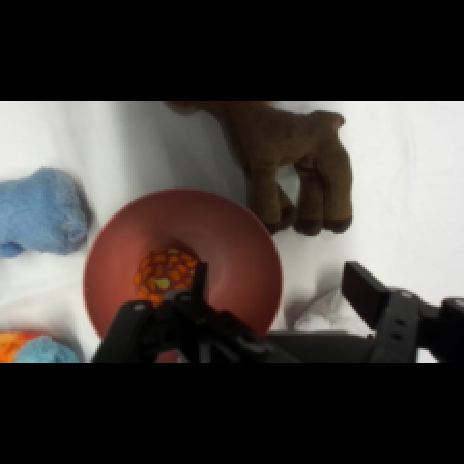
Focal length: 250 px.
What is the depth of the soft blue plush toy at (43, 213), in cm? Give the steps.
Actual size ≈ 7.4 cm
Edges: (43, 168), (43, 251)
Size in pixels = 251 − 168 = 83 px
Distance = focal length × actual size ÷ size in pixels = 250 × 7.4 ÷ 83 = 22.3 cm
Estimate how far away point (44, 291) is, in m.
0.265
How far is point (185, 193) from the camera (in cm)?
22.0
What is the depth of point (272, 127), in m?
0.221
